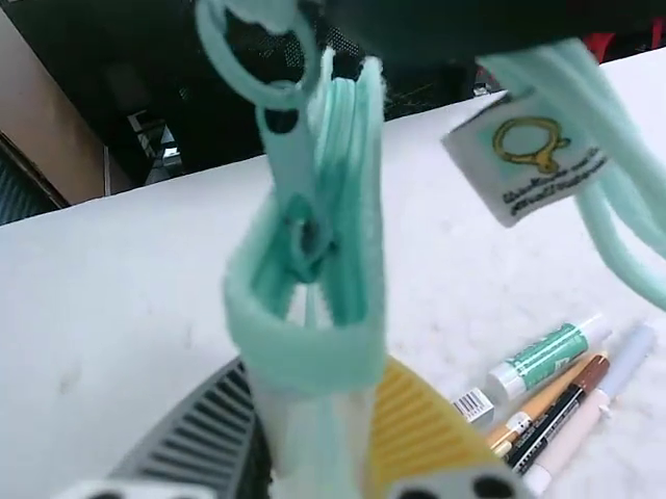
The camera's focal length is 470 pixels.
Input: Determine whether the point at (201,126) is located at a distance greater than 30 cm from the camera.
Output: yes
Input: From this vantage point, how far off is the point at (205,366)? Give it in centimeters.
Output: 30.3 cm
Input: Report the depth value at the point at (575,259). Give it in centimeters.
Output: 32.8 cm
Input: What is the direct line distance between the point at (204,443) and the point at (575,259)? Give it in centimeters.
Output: 29.8 cm
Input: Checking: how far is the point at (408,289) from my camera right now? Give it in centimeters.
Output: 32.6 cm
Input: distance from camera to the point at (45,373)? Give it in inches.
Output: 12.4 in
